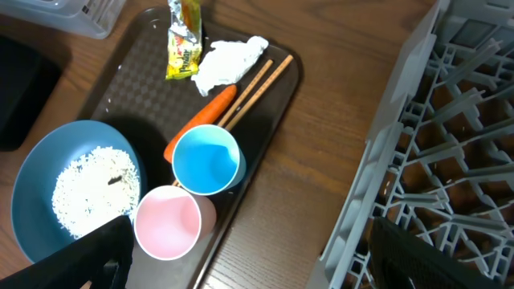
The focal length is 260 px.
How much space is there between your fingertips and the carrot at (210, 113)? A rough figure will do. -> 11 inches
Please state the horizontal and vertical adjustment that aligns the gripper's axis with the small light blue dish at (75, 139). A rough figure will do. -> left: 11 inches, down: 3 inches
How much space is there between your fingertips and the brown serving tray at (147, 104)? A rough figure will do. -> 14 inches
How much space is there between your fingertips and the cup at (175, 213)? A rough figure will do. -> 9 inches
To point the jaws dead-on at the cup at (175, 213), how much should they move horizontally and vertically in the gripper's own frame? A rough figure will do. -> left: 4 inches, down: 5 inches
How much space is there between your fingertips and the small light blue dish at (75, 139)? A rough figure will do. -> 16 inches
